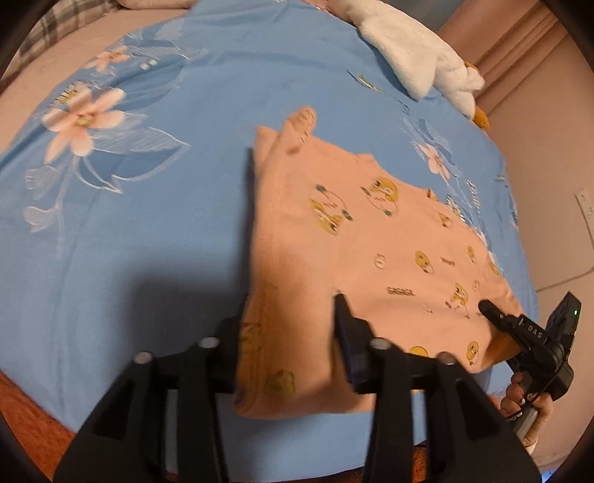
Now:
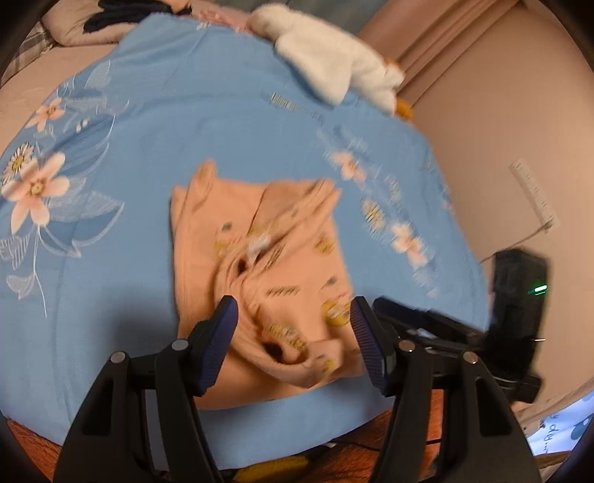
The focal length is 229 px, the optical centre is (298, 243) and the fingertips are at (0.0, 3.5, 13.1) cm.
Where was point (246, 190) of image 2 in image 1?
[339, 154]
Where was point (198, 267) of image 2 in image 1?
[289, 219]
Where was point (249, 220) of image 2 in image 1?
[344, 186]
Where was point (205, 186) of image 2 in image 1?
[300, 134]
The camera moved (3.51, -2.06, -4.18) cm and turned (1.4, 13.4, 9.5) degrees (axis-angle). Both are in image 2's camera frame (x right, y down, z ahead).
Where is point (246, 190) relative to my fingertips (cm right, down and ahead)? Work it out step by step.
In image 1: (339, 154)
Lens distortion: too large to triangulate
Depth ≈ 25.0 cm
Right of the camera ≈ -5.8 cm
Down from the camera ≈ -6.0 cm
From the fingertips = (right, down, depth) - fingertips = (-5.8, -6.0, 25.0) - (0.0, 3.5, 13.1) = (-5.8, -9.5, 11.9) cm
Would the fingertips close on that exact spot? no
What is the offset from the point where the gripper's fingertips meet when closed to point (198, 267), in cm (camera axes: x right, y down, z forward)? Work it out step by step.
In image 1: (289, 219)
Lens distortion: too large to triangulate
Depth ≈ 17.6 cm
Right of the camera ≈ -8.3 cm
Down from the camera ≈ 2.0 cm
From the fingertips = (right, down, depth) - fingertips = (-8.3, 2.0, 17.6) - (0.0, 3.5, 13.1) = (-8.3, -1.5, 4.5) cm
Would the fingertips close on that exact spot? no
